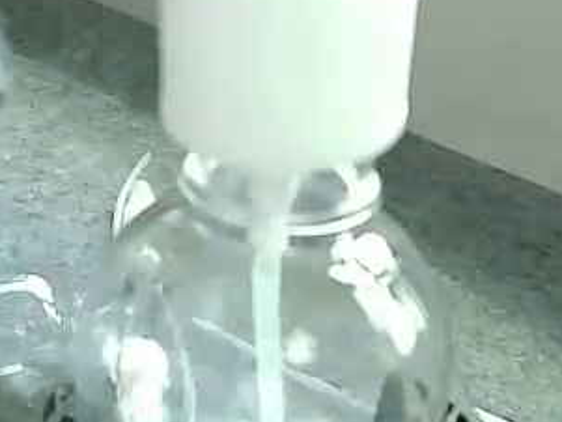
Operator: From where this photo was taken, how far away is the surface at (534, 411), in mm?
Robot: Roughly 306 millimetres.
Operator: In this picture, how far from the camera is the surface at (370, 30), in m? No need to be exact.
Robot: Close to 0.09 metres.
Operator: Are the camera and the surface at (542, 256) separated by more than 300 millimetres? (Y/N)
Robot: Y
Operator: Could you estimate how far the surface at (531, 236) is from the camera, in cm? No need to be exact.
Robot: Depth: 41 centimetres.
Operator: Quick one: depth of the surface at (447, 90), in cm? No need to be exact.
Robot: I'd estimate 46 centimetres.
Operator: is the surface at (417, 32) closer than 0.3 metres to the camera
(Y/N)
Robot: N
